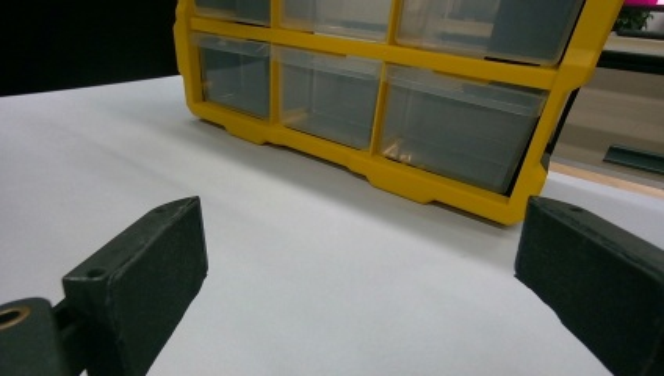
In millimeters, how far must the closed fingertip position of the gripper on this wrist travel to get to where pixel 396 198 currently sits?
192

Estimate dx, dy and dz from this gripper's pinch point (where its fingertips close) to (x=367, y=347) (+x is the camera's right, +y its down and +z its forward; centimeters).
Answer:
(0.9, 6.9, 5.3)

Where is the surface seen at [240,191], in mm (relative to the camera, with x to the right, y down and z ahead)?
(-76, 2, 286)

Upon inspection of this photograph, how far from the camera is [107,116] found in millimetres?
422

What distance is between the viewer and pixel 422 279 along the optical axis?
0.210m

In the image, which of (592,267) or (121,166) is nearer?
(592,267)

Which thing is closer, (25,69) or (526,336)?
(526,336)

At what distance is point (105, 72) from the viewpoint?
120.7 cm

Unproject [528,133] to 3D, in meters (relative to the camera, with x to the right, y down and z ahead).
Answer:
(0.140, -0.039, 0.239)

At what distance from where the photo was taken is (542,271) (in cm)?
8.9

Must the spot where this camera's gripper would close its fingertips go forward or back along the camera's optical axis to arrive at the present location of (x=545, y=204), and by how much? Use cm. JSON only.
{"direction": "back", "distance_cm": 2.4}

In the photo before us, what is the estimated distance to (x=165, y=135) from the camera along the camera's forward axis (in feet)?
1.246

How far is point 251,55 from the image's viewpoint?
1.113ft

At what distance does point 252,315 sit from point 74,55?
52.62 inches

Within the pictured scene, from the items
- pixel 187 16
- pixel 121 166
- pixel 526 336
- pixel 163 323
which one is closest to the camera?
pixel 163 323

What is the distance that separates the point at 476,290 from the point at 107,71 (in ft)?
4.675

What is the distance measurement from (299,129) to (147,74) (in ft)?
4.111

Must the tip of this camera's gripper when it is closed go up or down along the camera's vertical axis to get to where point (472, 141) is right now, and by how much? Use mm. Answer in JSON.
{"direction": "up", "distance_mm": 45}

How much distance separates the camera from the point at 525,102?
22.5cm

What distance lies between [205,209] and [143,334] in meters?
0.205

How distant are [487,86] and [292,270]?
0.599 ft

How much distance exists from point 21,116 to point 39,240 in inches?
11.03

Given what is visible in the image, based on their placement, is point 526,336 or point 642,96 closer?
point 526,336

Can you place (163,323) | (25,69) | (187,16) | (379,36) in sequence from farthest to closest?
(25,69), (187,16), (379,36), (163,323)

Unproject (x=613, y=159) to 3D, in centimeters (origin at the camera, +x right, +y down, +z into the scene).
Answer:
(96.3, -10.2, 115.0)

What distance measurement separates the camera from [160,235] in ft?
0.234

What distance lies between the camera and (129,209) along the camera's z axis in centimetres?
25.2
